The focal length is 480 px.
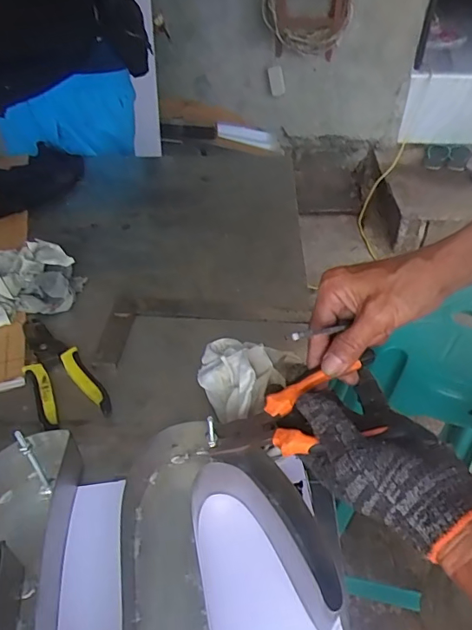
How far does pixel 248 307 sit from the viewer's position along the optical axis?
1.958ft

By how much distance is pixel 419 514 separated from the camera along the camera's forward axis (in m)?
0.310

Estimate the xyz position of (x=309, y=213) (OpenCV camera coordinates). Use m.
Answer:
(0.332, -0.462, 2.192)

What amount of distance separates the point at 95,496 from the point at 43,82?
713 millimetres

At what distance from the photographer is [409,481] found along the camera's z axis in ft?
1.040

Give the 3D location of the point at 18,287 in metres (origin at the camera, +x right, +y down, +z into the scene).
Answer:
(-0.269, -0.034, 0.600)

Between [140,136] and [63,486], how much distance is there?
100.0 centimetres

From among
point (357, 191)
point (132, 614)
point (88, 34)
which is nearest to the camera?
point (132, 614)

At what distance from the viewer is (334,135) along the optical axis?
2254 millimetres

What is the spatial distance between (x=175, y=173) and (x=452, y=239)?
58.5 cm

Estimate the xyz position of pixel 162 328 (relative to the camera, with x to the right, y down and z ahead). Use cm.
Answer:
(-8.7, 1.6, 57.4)

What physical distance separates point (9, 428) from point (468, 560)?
16.29 inches

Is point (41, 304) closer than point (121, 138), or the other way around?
point (41, 304)

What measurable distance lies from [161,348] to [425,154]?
2071 millimetres

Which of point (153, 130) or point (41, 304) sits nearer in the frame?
point (41, 304)

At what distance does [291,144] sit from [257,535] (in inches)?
84.61

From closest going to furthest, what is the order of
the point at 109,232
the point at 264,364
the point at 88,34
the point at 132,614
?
the point at 132,614, the point at 264,364, the point at 109,232, the point at 88,34

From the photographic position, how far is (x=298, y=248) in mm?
690

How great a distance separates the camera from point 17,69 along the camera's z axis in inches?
31.24

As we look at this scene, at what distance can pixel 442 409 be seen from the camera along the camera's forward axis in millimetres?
585

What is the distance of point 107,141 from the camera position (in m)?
0.923

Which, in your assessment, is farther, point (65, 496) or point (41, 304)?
point (41, 304)

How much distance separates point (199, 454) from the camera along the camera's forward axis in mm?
438
